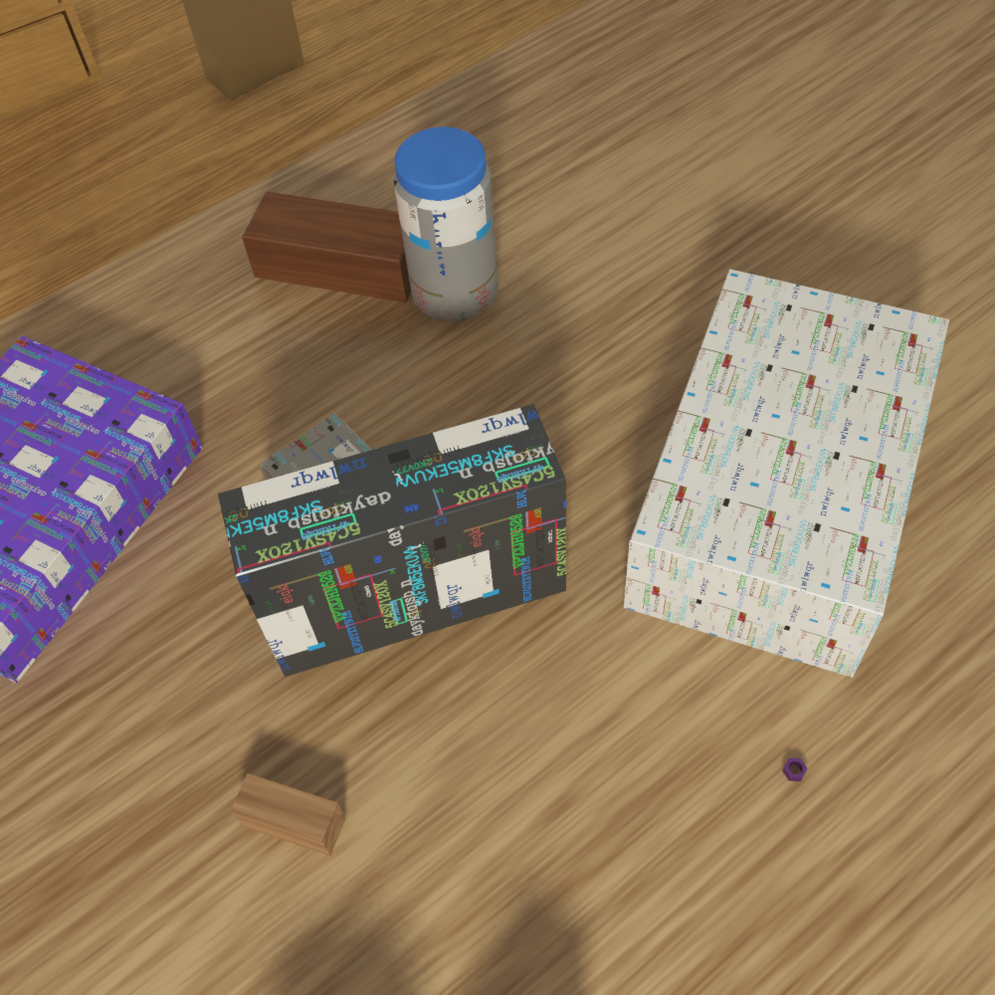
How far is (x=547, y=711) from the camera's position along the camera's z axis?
2.525 feet

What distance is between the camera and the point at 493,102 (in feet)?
3.64

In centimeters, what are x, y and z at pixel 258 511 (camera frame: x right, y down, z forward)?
(-14.3, 0.9, 69.8)

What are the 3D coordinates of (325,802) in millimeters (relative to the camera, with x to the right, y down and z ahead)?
(-105, 187, 712)

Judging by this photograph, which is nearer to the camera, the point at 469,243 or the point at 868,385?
the point at 868,385

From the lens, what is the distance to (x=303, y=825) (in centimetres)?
70.5

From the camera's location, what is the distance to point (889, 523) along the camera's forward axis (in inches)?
28.74

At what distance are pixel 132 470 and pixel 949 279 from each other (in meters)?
0.67

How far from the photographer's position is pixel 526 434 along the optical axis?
2.360ft

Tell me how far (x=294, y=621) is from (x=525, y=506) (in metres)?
0.17

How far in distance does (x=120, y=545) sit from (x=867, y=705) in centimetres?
53.5

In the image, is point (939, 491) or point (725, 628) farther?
point (939, 491)

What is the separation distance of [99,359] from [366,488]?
371 mm

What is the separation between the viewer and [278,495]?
2.308ft

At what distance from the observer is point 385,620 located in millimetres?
772

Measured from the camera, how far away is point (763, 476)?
75.4cm

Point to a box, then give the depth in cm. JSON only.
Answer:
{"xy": [401, 538], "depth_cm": 69.7}

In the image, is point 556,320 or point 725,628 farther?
point 556,320
